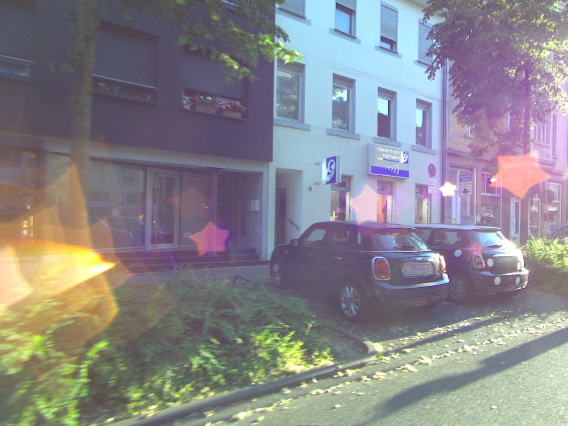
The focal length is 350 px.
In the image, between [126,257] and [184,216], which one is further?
[184,216]

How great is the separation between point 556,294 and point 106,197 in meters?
10.8

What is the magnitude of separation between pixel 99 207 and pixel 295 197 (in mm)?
5683

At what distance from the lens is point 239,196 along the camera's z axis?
41.0ft

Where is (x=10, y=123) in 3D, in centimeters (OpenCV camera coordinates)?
(-580, -183, 789)

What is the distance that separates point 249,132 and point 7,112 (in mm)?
5503

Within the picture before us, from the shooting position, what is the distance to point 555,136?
20196 mm

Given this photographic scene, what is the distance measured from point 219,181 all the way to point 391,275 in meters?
8.61

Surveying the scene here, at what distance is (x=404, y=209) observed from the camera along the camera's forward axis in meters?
13.9

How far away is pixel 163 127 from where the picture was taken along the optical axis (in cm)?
935

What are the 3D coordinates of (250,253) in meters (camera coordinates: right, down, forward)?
(-1.02, 1.21, 10.98)

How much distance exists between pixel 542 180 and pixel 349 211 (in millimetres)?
14378

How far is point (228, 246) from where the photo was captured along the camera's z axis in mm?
11909

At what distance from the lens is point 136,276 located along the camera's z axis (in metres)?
8.46

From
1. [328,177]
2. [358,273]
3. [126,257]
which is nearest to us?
[358,273]

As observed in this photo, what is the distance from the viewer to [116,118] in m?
8.86

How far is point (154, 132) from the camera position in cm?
925

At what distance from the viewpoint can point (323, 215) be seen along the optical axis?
1198 centimetres

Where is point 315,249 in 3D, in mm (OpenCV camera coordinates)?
(549, 601, 6028)

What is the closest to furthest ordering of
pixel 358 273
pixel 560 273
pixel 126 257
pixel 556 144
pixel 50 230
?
pixel 358 273 < pixel 560 273 < pixel 50 230 < pixel 126 257 < pixel 556 144

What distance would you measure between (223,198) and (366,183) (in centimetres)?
528

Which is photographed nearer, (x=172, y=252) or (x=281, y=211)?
(x=172, y=252)
